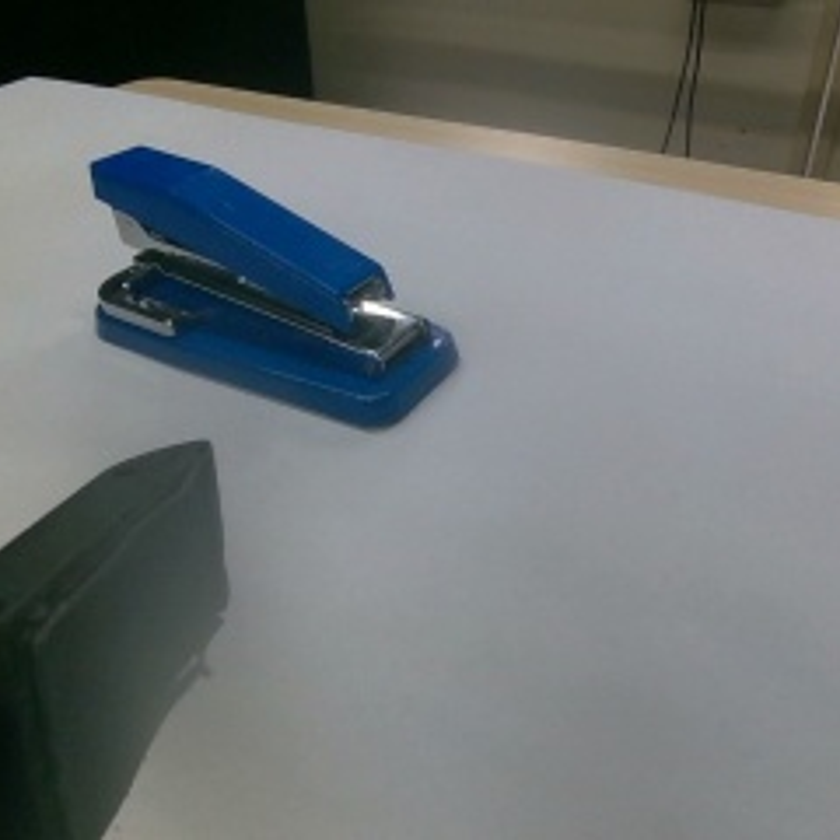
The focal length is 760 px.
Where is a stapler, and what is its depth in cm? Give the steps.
Position in the image: (250, 299)
Edge pixels: (233, 384), (291, 212)
Apparent size = sqrt((291 - 233)^2 + (384 - 212)^2) = 182 px
True size ≈ 5.9 cm
Distance from the camera = focal length * true size / apparent size = 760 * 5.9 / 182 = 24.6 cm
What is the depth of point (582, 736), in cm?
15.6
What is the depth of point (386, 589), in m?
0.186
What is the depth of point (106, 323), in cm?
27.0
